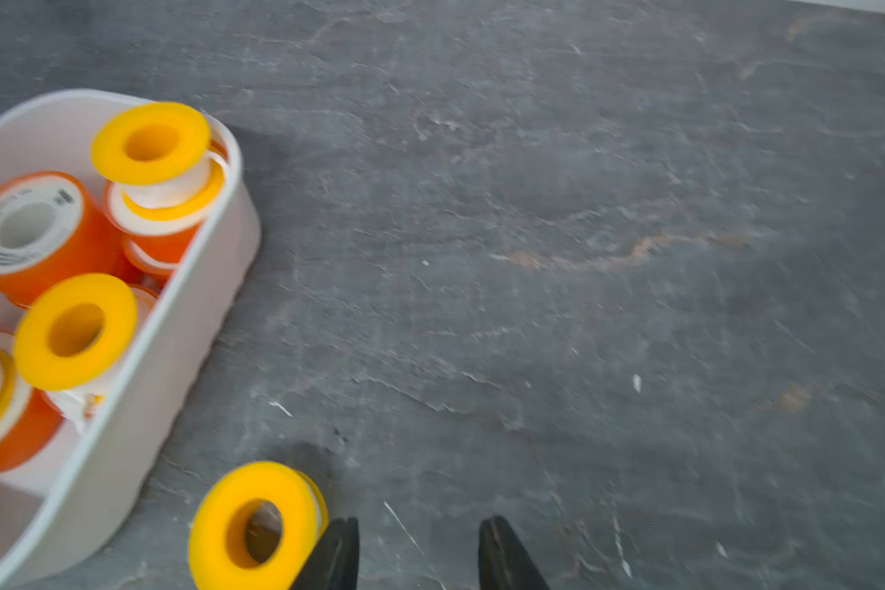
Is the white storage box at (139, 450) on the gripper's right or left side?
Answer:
left
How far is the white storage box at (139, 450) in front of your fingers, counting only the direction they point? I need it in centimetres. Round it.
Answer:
8 centimetres
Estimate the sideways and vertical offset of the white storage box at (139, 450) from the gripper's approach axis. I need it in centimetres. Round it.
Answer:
left: 14 centimetres, down: 6 centimetres
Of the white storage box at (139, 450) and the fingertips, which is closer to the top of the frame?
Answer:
the white storage box at (139, 450)
